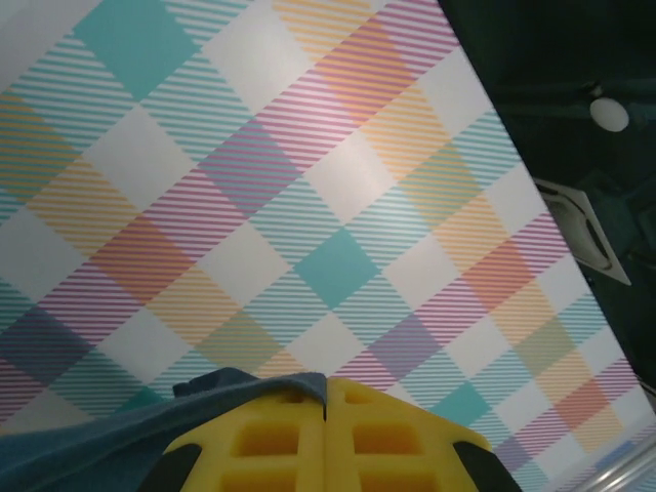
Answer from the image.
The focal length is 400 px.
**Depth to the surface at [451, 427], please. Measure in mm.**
Relative to the camera, the surface at [451, 427] sits at a depth of 67 mm.

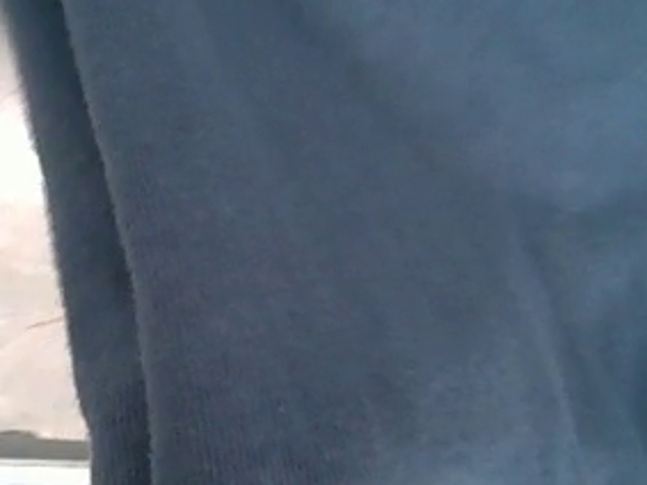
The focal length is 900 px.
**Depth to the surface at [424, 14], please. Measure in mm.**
Relative to the camera, the surface at [424, 14] sits at a depth of 170 mm.

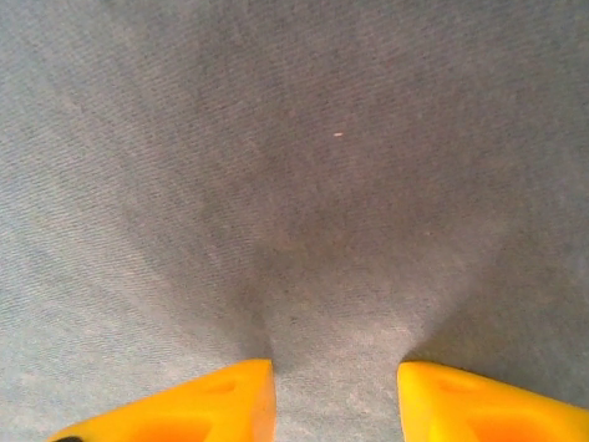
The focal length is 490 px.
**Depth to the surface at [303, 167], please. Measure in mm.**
Relative to the camera, the surface at [303, 167] sits at a depth of 69 mm.

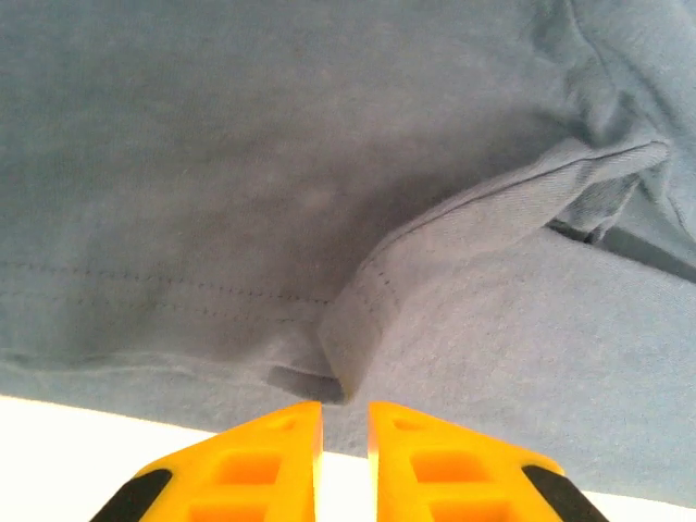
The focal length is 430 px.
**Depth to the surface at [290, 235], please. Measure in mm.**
Relative to the camera, the surface at [290, 235] sits at a depth of 105 mm.

